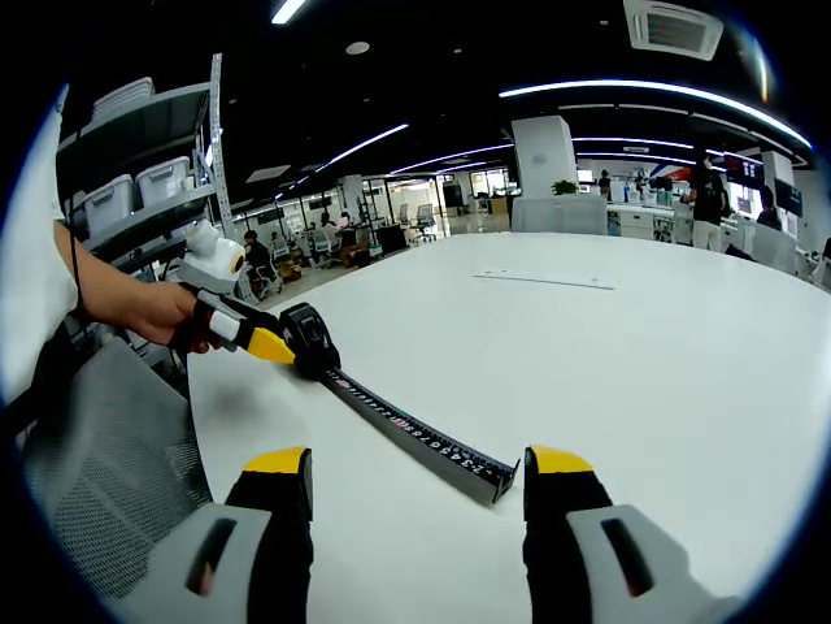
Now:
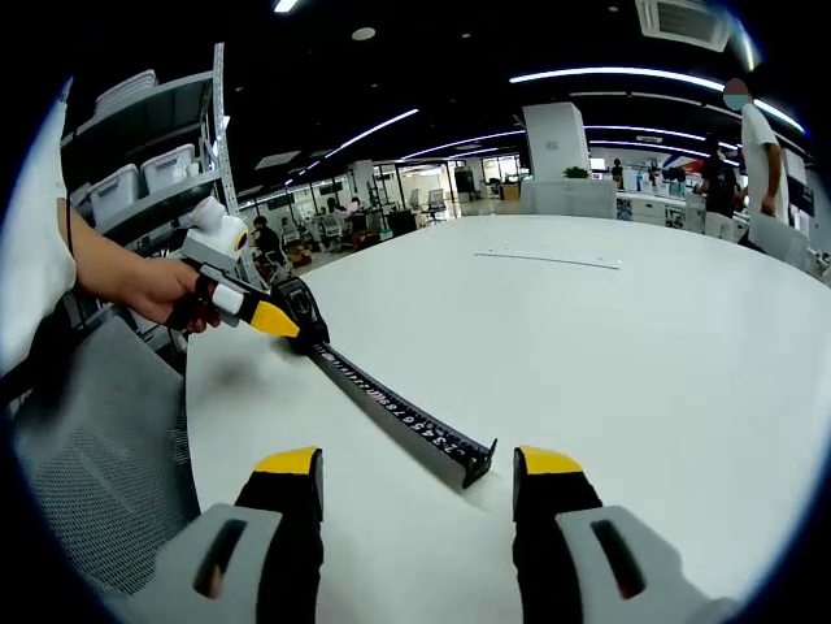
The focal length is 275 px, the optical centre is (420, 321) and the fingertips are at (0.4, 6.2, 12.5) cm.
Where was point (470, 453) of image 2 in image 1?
[495, 473]
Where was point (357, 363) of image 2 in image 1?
[373, 390]
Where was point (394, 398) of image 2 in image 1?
[417, 425]
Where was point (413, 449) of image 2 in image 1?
[443, 473]
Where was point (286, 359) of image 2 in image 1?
[296, 384]
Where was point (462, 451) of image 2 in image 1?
[489, 471]
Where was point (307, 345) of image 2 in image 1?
[318, 371]
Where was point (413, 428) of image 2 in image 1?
[441, 453]
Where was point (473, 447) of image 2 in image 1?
[498, 467]
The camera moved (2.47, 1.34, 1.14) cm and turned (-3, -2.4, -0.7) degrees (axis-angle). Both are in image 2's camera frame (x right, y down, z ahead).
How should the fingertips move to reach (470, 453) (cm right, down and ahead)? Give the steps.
Same point in image 1: (495, 473)
Lens distortion: too large to triangulate
Depth: about 13.6 cm
Right of the camera: about 2.7 cm
Down from the camera: about 7.2 cm
Offset = (right, down, depth) - fingertips = (2.7, 7.2, 13.6) - (0.4, 6.2, 12.5) = (2.3, 1.0, 1.1) cm
Between the fingers? maybe
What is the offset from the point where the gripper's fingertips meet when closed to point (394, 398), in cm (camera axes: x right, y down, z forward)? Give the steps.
Same point in image 1: (417, 425)
Lens distortion: small
With the camera's turn undone = (417, 425) rotated by (3, 2.4, 0.7) degrees = (427, 409)
Parallax in x = 427 - 394 = 33 px
Pixels from centre = 427 - 420 = 7 px
Depth = (focal length * move right - pixels from centre * move ahead) / parallax = (275 * 2.47 - 7 * 1.14) / 33 = (679.25 - 7.98) / 33 = 671.27 / 33 = 20.3 cm
Right of the camera = (x - centre x) * depth / focal length = (394 - 420) * 20.3 / 275 = -1.9 cm
Down from the camera = (y - centre y) * depth / focal length = (398 - 321) * 20.3 / 275 = 5.7 cm
Offset = (right, down, depth) - fingertips = (-1.9, 5.7, 20.3) - (0.4, 6.2, 12.5) = (-2.3, -0.5, 7.8) cm
Between the fingers? no
